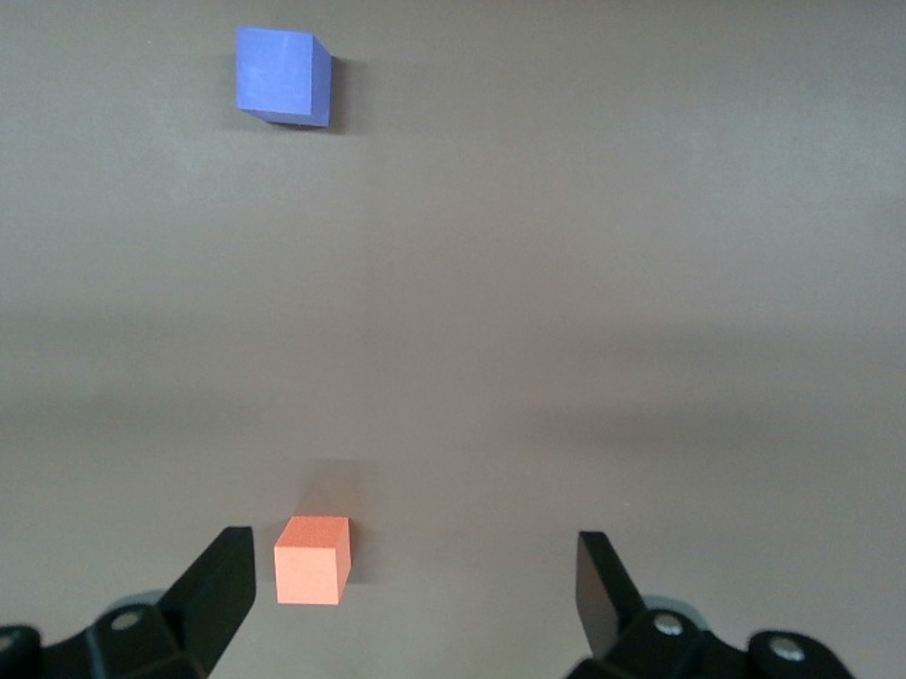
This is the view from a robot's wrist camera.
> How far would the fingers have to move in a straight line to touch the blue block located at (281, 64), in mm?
approximately 402 millimetres
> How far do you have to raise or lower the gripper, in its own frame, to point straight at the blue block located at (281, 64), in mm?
up 245 millimetres
